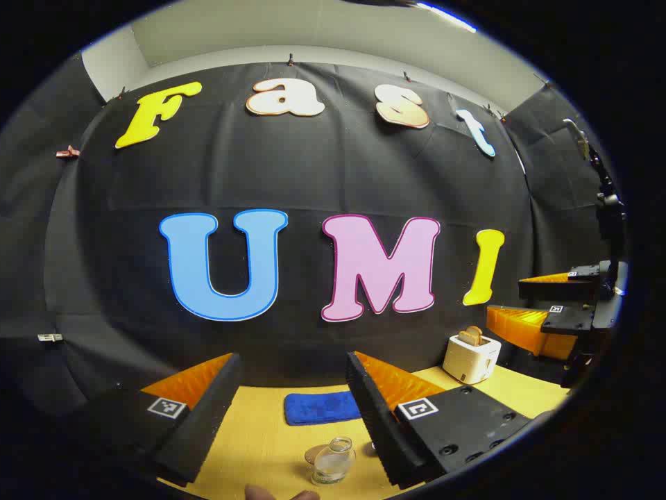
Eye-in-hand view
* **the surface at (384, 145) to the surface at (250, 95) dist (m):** 0.443
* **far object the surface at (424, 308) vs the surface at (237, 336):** surface at (424, 308)
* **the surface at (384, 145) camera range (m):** 0.582
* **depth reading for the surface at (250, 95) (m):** 0.495
